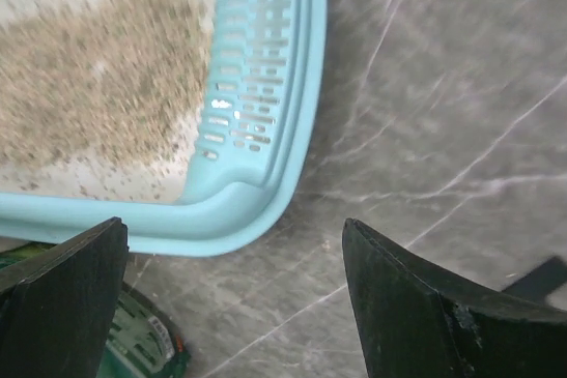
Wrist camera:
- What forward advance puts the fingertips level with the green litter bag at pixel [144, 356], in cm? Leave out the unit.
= 1.4
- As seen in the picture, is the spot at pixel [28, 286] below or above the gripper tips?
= below
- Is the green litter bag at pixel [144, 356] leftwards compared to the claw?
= yes
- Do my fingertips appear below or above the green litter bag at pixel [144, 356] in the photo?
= above
